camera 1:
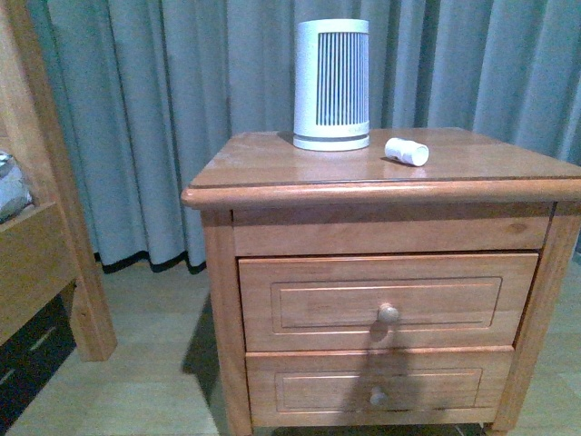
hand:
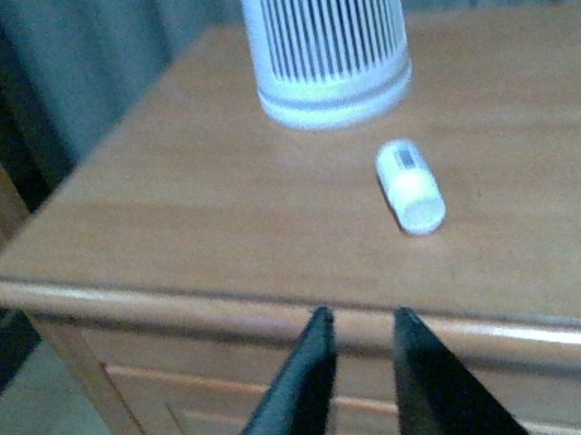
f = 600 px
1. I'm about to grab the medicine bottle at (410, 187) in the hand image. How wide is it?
approx. 1.3 inches
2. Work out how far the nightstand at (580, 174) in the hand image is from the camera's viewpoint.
approx. 15.6 inches
